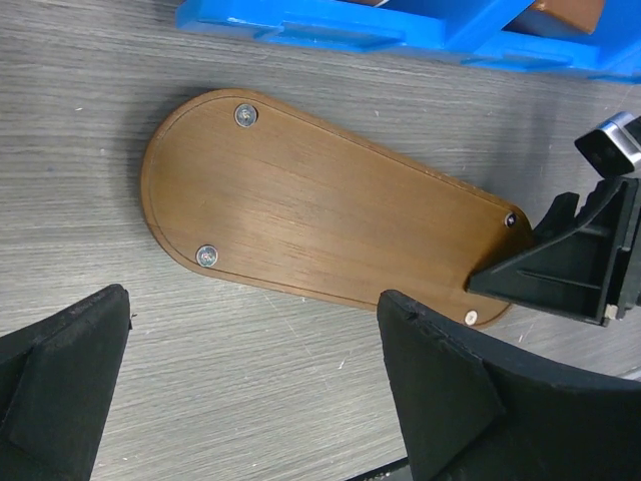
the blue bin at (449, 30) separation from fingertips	184 millimetres
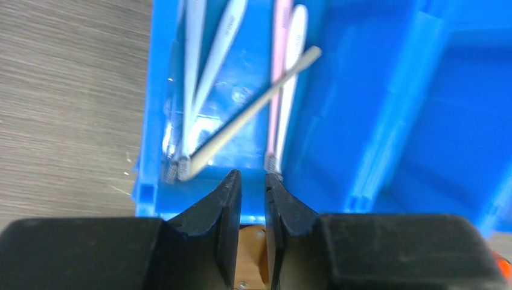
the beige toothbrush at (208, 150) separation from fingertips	112 millimetres
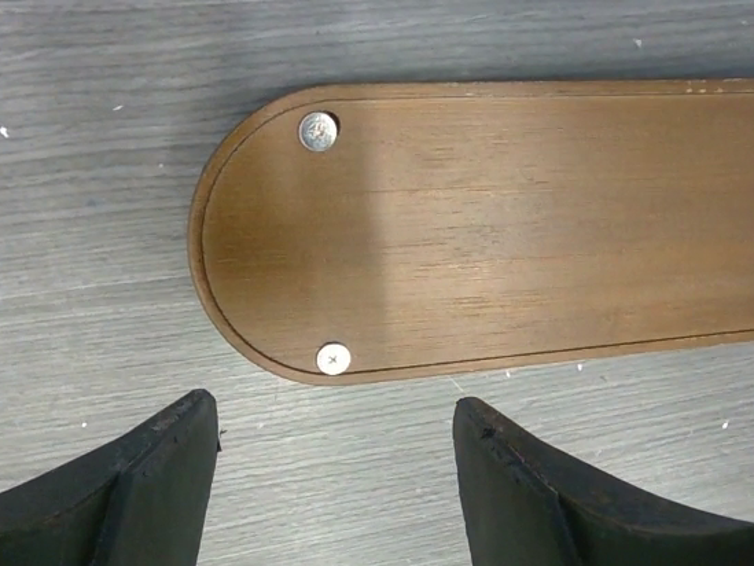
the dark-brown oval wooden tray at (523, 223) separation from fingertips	103 millimetres
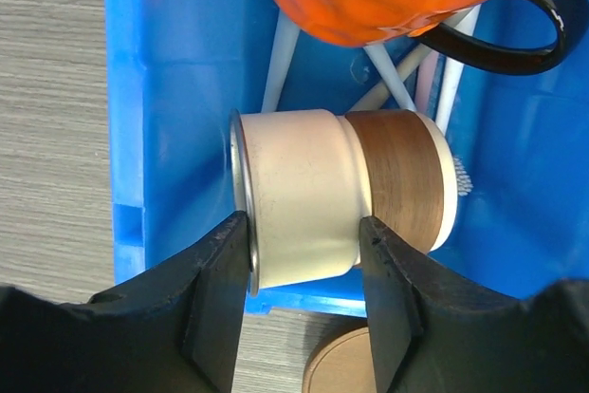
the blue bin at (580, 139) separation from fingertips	97 millimetres
